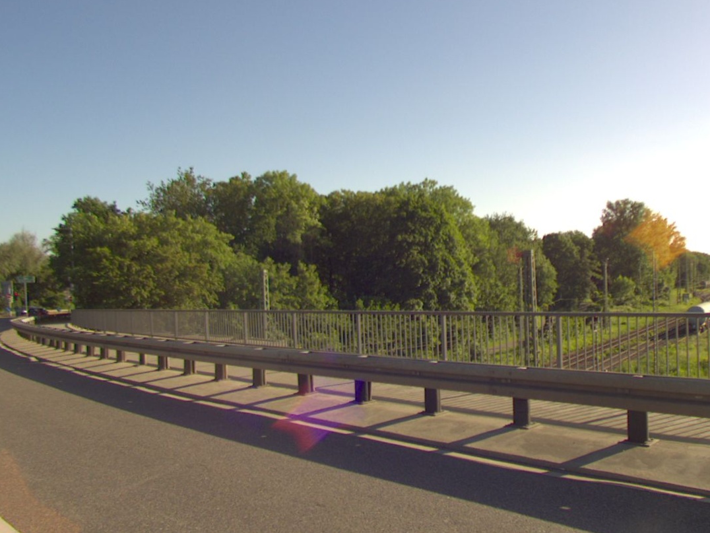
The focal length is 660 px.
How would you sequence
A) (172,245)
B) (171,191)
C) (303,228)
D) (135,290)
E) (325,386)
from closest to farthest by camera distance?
1. (325,386)
2. (135,290)
3. (172,245)
4. (303,228)
5. (171,191)

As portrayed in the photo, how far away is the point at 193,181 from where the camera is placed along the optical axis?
257 ft

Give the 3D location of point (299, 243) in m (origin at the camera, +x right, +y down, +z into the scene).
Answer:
(-6.48, -2.59, 78.30)

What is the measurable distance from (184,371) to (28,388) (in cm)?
291

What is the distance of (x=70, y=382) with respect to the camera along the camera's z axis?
13.9 meters

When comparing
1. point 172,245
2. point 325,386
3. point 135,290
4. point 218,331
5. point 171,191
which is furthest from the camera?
point 171,191

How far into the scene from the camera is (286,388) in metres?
10.6

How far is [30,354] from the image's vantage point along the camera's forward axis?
21.9 meters

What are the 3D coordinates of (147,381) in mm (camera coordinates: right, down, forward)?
(-3956, 2146, 12963)

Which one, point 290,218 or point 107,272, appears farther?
point 290,218

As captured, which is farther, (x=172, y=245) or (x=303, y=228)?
(x=303, y=228)

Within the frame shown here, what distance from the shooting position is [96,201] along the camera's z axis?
8100 centimetres

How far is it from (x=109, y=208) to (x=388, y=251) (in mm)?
32891

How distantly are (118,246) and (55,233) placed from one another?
17202mm

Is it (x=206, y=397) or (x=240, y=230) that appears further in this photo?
(x=240, y=230)

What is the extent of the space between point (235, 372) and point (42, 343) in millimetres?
13775

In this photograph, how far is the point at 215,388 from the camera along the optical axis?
11.3 metres

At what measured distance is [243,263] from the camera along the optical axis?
67.7 meters

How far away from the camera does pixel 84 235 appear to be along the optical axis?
214 ft

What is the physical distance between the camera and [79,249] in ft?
211

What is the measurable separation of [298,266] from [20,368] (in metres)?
60.6

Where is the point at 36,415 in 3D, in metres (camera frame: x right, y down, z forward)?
(-4.44, 2.04, 9.60)

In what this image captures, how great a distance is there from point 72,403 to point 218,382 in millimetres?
2305
